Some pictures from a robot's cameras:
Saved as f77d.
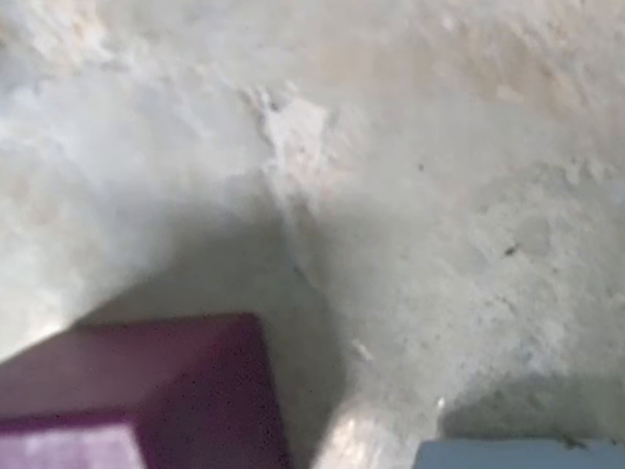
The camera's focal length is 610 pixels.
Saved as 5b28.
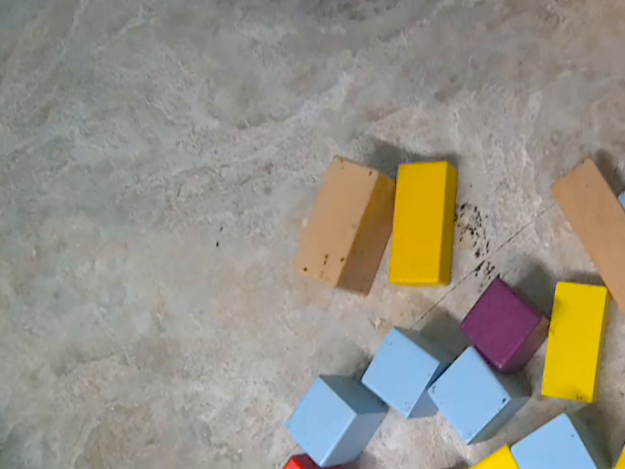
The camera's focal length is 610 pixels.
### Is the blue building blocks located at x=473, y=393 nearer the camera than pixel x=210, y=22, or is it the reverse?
The blue building blocks located at x=473, y=393 is closer to the camera.

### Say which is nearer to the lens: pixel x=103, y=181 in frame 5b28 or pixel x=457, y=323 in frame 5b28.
Pretty sure it's pixel x=457, y=323 in frame 5b28.

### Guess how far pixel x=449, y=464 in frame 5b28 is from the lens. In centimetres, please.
Depth: 29.3 cm.

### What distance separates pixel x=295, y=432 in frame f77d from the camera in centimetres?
About 9.5 cm.

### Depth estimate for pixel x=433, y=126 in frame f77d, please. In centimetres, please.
8.1 cm from the camera.

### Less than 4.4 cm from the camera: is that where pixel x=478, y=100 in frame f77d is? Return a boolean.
False

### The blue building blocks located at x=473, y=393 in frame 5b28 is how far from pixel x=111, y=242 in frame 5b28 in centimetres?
Estimated: 27.7 cm.

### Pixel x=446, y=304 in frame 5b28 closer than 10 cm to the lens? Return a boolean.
False

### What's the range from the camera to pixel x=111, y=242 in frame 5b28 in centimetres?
45.6 cm.

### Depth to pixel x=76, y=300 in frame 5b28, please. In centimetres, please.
46.2 cm, roughly.

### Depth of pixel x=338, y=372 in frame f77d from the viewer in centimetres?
Looks like 9.1 cm.

